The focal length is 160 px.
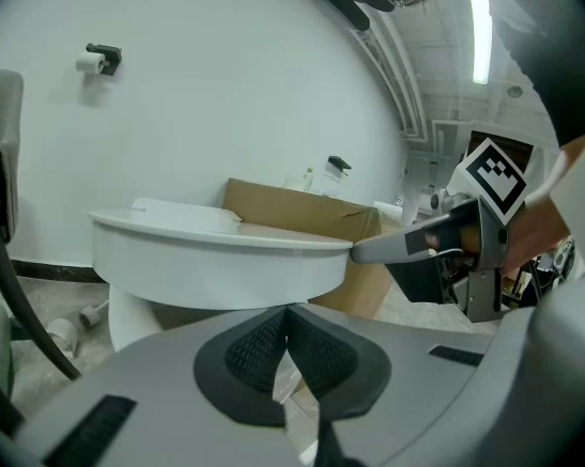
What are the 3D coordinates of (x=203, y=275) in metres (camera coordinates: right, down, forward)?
(-0.050, 0.024, 0.083)

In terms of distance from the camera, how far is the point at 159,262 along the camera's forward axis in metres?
0.075

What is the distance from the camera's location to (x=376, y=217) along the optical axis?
0.314 m

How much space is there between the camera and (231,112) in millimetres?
704

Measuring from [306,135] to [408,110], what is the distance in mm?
2470

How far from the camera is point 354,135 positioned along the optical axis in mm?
1520

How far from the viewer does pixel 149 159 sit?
0.534 meters

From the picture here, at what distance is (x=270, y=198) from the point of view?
0.543m

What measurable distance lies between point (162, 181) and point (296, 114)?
965 millimetres

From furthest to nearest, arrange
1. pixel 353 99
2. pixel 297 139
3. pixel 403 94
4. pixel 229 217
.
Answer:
pixel 403 94 > pixel 353 99 > pixel 297 139 > pixel 229 217

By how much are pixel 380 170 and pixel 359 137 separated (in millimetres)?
892

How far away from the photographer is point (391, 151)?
241.2cm

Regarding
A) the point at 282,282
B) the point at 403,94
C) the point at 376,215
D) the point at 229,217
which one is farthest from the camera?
the point at 403,94

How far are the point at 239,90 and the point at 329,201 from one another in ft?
2.824

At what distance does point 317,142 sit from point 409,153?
11.749 ft

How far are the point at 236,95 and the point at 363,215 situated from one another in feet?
3.022

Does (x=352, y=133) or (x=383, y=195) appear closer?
(x=352, y=133)

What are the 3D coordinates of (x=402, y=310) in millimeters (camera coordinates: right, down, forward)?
(906, 642, 1143)

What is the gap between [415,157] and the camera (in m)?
3.461

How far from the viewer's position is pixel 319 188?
4.611 feet

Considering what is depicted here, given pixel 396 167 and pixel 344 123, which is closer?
pixel 344 123

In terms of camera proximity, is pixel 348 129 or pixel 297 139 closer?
pixel 297 139

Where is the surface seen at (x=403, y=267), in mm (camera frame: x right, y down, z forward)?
(125, 40, 164)
